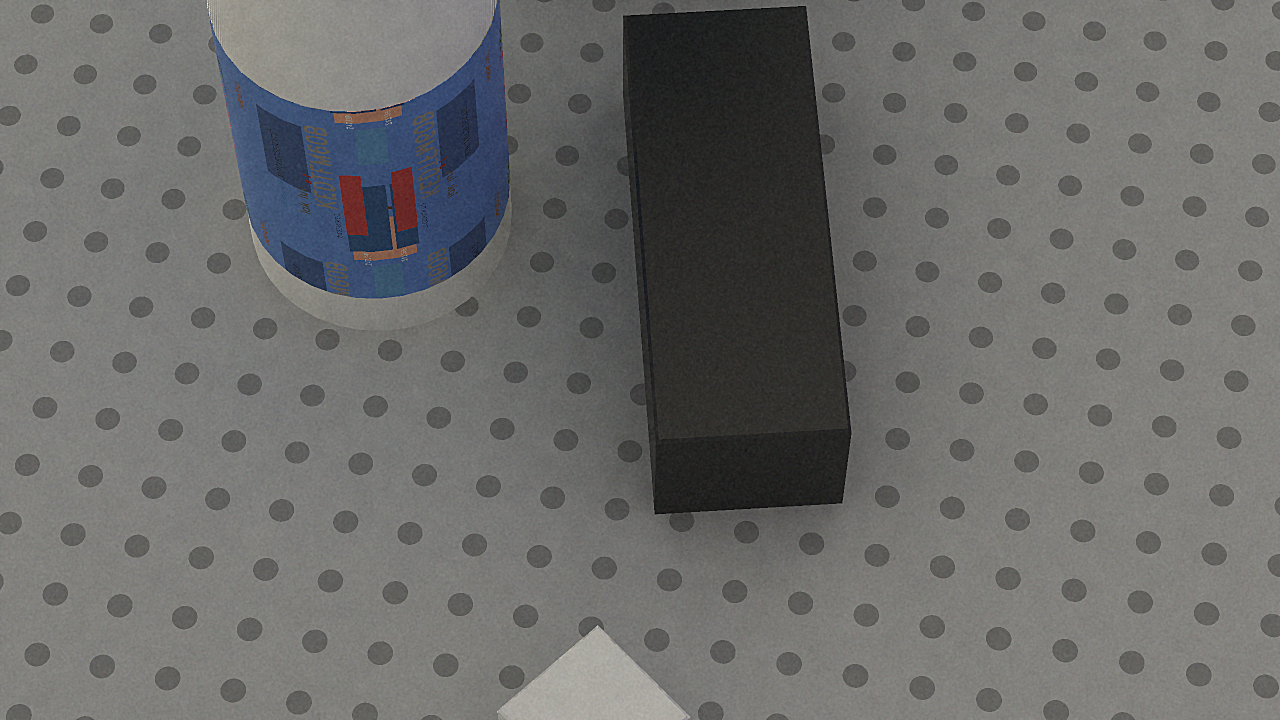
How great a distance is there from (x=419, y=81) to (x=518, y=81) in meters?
0.116

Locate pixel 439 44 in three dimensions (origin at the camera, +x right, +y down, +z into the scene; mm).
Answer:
(-39, -62, 671)

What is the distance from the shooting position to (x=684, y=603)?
2.399 feet

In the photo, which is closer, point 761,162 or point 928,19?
point 761,162

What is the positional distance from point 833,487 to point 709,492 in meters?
0.027

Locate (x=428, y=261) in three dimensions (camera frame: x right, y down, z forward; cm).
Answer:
(-4.6, -2.1, 74.0)

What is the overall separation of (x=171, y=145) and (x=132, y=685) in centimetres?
13.3

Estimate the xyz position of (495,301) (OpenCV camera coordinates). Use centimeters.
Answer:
(-3.2, -1.3, 76.5)

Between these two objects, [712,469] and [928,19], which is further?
[928,19]

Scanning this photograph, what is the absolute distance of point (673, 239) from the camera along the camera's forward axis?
732 millimetres

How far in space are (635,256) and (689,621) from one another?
0.291 ft

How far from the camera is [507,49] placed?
79.7cm

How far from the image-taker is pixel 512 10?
802 mm

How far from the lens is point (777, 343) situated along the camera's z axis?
2.363ft

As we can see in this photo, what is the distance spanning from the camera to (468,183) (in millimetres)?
725

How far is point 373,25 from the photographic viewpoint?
2.173ft

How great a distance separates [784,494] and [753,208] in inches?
2.44

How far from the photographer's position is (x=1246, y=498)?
74.3 centimetres

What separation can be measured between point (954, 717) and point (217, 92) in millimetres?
225

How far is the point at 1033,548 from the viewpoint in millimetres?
738
